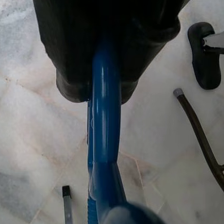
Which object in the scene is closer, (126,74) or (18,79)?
(126,74)

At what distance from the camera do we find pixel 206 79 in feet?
2.142

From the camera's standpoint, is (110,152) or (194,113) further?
(194,113)

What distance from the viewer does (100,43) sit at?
0.211ft

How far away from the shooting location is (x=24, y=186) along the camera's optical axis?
0.618 m

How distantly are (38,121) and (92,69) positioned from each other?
589mm

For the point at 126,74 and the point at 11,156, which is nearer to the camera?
the point at 126,74

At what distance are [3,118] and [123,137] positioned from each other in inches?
14.39

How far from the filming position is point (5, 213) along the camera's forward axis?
2.028 feet

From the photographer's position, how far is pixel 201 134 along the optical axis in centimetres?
66.0

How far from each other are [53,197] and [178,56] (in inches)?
22.09

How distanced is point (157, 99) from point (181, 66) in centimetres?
11.8

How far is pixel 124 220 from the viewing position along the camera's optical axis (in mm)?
63

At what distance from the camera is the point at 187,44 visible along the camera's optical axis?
646 mm

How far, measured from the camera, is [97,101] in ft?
0.210

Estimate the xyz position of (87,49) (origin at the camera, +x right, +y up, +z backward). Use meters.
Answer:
(-0.008, 0.019, -0.065)

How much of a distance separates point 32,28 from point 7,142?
0.344 m

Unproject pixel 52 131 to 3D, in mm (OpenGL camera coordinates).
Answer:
(-178, -58, -621)

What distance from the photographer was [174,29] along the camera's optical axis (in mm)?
74

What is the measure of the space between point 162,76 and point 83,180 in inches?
15.20

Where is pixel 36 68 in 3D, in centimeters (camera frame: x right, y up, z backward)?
(-22.1, 12.9, -60.4)
